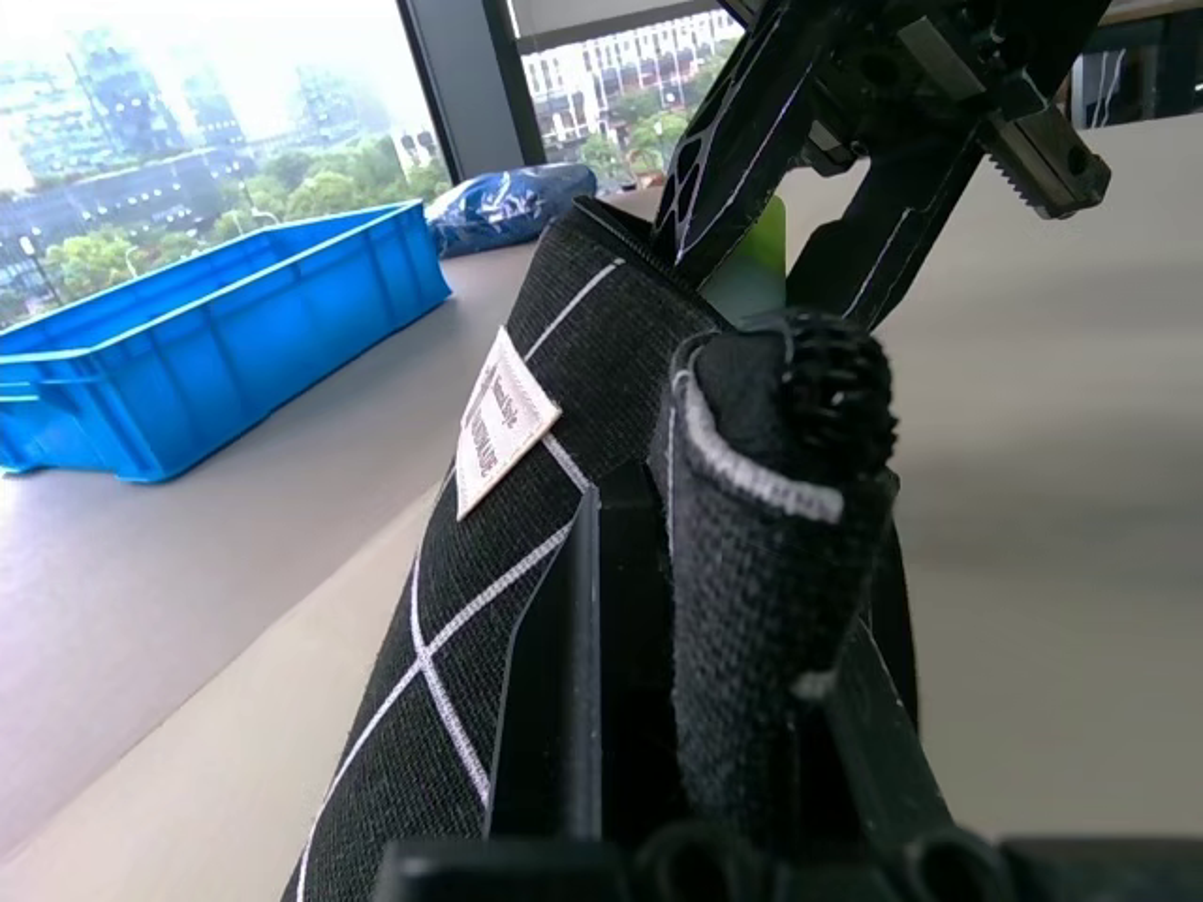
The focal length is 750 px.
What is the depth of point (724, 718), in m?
0.064
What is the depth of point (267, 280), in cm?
47.8
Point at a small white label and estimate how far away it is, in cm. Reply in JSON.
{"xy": [504, 419], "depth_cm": 13.6}
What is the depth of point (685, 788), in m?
0.065
